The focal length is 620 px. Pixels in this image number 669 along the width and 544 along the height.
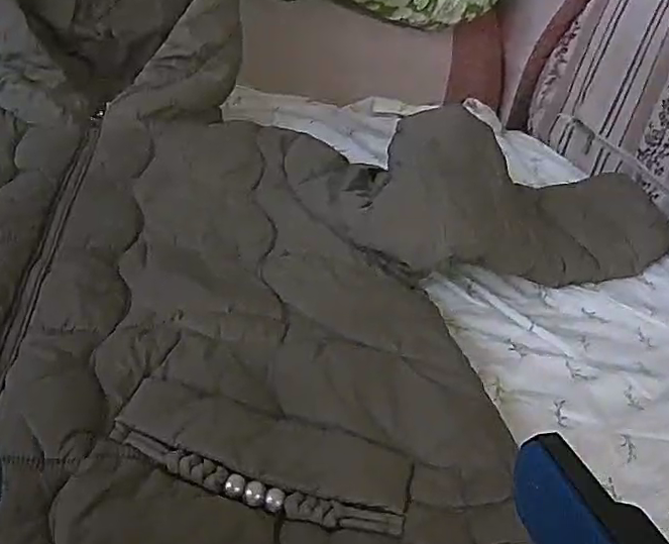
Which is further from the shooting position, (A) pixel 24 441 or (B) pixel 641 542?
(A) pixel 24 441

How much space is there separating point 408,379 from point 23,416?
203 millimetres

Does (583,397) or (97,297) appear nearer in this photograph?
(97,297)

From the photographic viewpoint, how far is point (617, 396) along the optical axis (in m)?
0.416

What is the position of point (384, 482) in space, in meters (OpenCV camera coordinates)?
(0.025, 0.100, 0.283)

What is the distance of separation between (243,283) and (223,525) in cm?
18.1

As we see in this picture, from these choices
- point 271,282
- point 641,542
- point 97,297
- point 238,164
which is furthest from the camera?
point 238,164

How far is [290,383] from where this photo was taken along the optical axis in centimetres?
32.5

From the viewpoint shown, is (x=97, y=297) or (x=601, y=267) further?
(x=601, y=267)

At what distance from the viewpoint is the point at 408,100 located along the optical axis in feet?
2.673

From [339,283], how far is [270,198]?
12.1 centimetres

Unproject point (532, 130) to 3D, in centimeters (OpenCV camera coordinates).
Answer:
(28.4, -19.7, 83.6)

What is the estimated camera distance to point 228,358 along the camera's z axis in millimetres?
330

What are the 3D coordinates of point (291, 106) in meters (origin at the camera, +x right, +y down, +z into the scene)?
(-0.051, -0.203, 0.743)

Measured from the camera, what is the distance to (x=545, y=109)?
817mm

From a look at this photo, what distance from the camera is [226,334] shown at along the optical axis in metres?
0.348

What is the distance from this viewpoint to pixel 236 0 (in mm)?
587

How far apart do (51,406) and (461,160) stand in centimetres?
36.2

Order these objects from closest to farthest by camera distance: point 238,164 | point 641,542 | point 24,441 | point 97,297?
1. point 641,542
2. point 24,441
3. point 97,297
4. point 238,164

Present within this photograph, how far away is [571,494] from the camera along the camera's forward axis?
95 millimetres

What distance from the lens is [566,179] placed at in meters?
0.728

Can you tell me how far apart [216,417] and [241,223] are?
0.655 feet

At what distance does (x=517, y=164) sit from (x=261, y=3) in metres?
0.375
